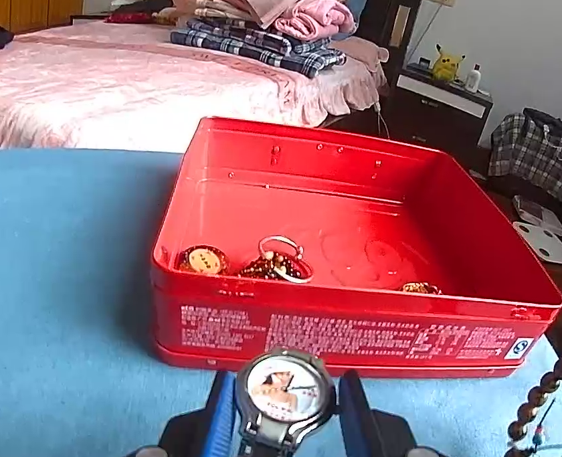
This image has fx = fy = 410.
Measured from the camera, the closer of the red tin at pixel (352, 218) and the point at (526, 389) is the point at (526, 389).
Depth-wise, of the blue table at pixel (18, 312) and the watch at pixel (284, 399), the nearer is the watch.
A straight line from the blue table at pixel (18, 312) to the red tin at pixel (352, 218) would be 28.8 centimetres long.
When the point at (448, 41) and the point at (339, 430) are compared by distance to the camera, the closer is the point at (339, 430).
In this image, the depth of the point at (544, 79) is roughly 185.5 centimetres.
